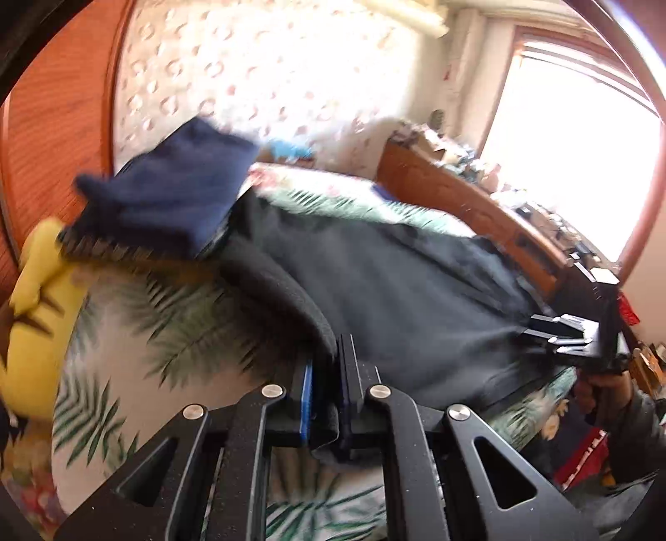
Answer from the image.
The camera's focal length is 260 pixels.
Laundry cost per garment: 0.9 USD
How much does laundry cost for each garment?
Laundry costs 0.9 USD per garment.
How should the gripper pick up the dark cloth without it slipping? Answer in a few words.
Pinch a fold firmly, lift slowly
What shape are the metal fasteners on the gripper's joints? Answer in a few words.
Small and round
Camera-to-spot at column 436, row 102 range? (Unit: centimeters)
Approximately 179.4 cm.
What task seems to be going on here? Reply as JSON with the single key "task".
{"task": "folding or arranging clothes on a bed"}
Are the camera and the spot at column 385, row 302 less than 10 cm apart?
no
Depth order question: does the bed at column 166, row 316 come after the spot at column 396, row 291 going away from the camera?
no
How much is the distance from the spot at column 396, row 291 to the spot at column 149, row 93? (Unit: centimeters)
Straight line: 211.5 cm.
